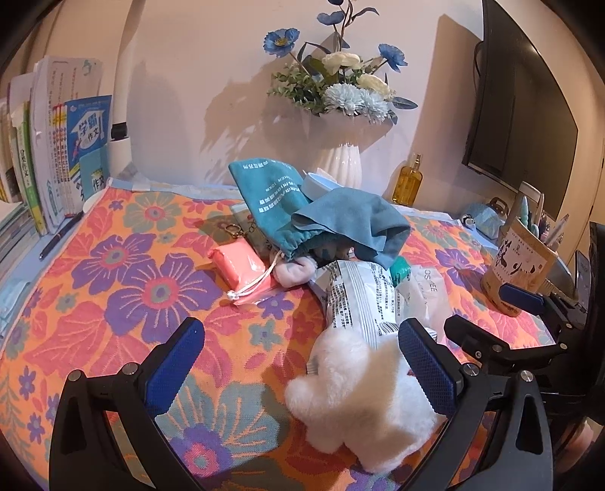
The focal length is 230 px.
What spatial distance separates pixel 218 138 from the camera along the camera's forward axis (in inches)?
15.39

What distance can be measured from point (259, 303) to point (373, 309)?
0.331ft

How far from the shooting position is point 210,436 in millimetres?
100

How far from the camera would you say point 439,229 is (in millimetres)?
412

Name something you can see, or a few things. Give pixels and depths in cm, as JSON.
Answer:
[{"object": "white printed packet", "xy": [359, 298], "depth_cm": 15.2}, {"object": "white plush toy", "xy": [362, 400], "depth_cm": 9.3}]

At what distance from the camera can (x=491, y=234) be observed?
486mm

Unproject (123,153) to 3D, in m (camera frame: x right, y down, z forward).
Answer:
(-0.318, -0.177, 0.302)

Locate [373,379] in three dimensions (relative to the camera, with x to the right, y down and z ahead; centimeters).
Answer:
(3.7, 6.4, 9.9)

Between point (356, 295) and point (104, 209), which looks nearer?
point (356, 295)

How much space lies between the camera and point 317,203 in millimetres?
199

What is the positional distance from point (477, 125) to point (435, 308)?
48.2cm

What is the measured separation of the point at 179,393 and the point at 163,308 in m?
0.081

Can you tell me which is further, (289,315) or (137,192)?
(137,192)

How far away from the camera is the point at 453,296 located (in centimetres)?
25.1

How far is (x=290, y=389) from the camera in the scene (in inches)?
4.53

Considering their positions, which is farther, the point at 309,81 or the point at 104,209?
the point at 309,81

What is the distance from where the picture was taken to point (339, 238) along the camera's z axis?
8.43 inches

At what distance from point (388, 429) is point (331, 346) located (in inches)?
2.21
